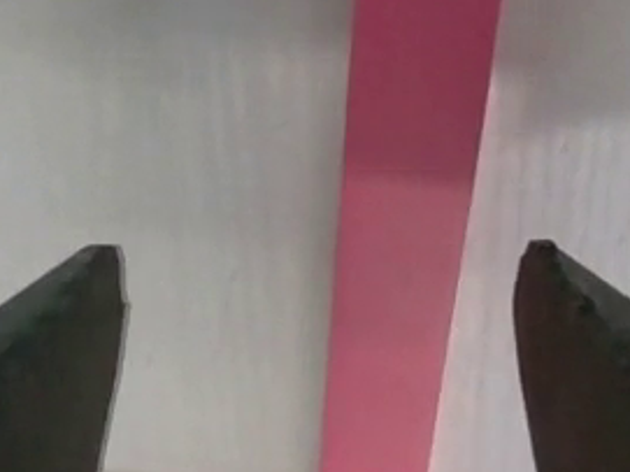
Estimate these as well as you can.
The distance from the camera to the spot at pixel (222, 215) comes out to 7.1 inches.
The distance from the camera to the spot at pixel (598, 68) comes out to 6.0 inches.
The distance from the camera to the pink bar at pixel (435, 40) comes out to 5.5 inches.
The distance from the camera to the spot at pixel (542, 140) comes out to 6.4 inches.
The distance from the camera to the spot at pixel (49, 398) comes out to 4.4 inches.
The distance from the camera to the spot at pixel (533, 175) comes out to 6.5 inches.
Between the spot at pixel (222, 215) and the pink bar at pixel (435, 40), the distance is 2.3 inches.
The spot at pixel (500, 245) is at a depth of 6.9 inches.
